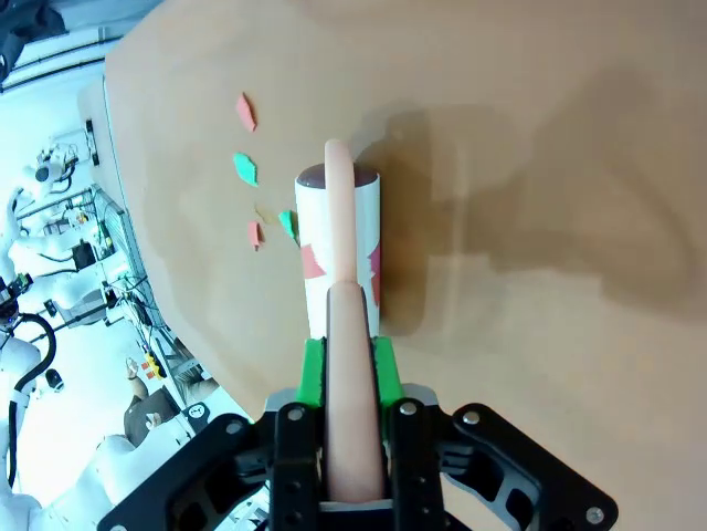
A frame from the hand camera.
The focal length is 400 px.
Is the surface at (328, 224) nearer to the point the photo was taken from than the surface at (103, 205)?
Yep
Compare the depth of the surface at (428, 22) and the surface at (178, 115); which is closer to the camera?
The surface at (428, 22)
Does the camera see the surface at (629, 220) from a shorter distance than the surface at (537, 310)?
Yep
Checking: how far is the surface at (618, 227) from my camera right now, in centimetres?
13.4 cm
How far is the surface at (537, 310) away from the surface at (328, 224), in centimetres?
10.5 cm
